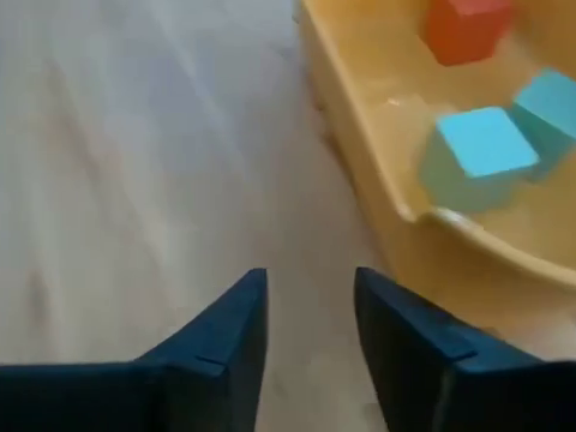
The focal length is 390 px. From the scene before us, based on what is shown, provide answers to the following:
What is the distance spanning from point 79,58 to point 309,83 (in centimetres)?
13.6

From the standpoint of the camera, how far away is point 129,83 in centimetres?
21.5

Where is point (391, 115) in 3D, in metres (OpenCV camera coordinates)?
(0.053, -0.051, 0.200)

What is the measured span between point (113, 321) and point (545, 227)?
7.09 inches

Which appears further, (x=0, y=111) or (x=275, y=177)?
(x=0, y=111)

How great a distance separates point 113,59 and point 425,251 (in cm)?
20.8

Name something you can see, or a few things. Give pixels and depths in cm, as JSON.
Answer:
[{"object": "orange-red cube", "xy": [465, 28], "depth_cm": 20.4}]

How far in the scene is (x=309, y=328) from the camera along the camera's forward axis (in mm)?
148

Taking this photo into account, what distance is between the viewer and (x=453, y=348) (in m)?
0.063

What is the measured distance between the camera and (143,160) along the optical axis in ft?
0.618

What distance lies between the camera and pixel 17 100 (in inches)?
8.23

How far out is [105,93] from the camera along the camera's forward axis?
212 millimetres

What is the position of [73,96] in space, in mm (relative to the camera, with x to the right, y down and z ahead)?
(-117, -65, 210)

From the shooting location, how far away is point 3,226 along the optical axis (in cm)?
16.9

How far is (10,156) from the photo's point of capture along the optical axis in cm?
18.9

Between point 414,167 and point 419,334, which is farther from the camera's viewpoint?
point 414,167

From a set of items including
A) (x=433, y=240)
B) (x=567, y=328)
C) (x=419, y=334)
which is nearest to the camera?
(x=419, y=334)

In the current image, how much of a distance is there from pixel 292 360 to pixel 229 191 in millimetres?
79
